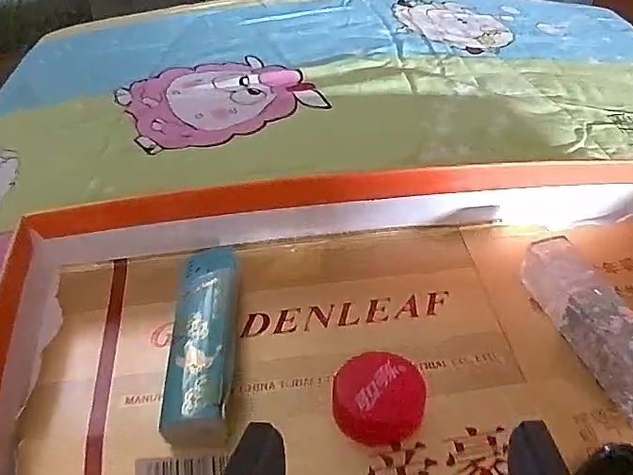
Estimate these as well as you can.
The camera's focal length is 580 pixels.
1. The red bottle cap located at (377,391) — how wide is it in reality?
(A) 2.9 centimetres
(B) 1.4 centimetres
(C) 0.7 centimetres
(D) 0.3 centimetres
(A)
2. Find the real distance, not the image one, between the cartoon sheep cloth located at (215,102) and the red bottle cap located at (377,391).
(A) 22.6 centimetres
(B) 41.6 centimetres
(A)
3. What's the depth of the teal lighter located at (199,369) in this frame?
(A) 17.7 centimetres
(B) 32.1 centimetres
(A)
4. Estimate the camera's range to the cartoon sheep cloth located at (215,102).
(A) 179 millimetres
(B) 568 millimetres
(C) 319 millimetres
(C)
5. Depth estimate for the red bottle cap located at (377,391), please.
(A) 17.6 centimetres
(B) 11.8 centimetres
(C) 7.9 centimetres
(A)
